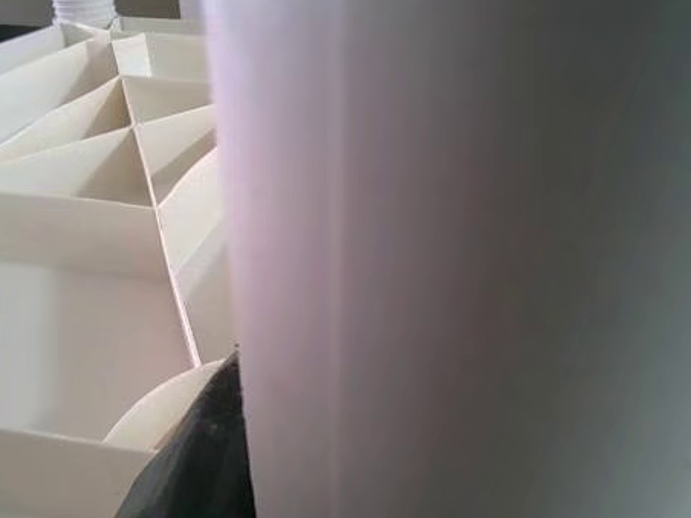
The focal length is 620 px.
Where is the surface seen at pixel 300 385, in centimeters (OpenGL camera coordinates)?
(-0.4, -1.2, -5.9)

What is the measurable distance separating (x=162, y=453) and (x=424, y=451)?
1.11 inches

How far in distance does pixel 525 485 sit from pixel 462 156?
0.102ft

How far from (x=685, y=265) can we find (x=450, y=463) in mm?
26

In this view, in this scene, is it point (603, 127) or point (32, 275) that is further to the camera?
point (32, 275)

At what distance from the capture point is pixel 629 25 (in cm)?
4.2

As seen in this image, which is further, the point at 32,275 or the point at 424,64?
the point at 32,275

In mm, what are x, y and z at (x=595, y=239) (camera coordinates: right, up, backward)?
(19, 1, -46)

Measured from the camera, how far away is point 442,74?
0.145 ft

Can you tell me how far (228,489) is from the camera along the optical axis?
0.061 m

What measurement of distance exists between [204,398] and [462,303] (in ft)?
0.116

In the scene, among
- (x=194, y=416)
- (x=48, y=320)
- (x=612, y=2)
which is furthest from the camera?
(x=48, y=320)

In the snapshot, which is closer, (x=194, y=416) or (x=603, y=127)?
(x=603, y=127)

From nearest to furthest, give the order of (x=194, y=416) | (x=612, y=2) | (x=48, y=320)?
(x=612, y=2) < (x=194, y=416) < (x=48, y=320)

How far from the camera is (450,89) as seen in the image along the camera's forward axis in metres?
0.044

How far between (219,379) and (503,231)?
42mm

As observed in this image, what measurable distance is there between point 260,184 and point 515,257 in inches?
0.91

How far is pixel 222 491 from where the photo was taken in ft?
0.200

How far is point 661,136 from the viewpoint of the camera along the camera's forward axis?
44mm

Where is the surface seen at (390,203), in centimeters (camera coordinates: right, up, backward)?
(0.4, 0.4, -4.9)

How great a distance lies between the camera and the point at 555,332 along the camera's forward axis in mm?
49

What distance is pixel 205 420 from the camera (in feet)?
0.218

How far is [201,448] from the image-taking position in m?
0.064
